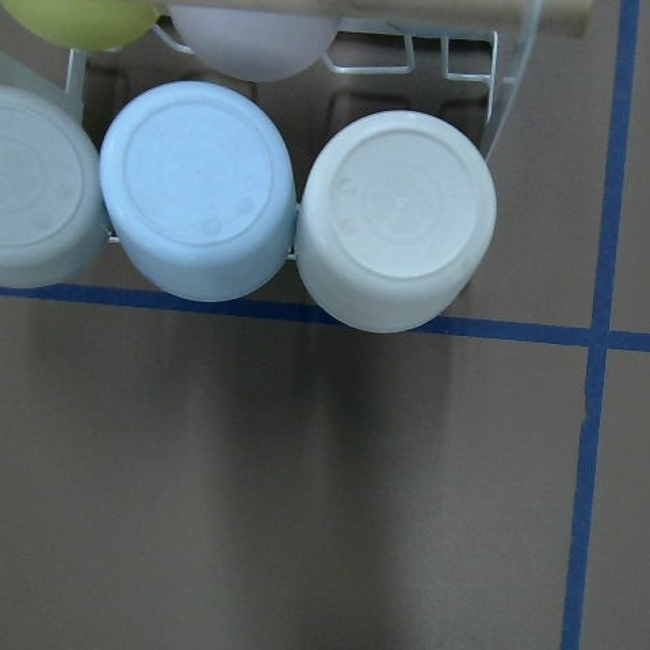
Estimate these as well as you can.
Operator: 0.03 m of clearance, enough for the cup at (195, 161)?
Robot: No.
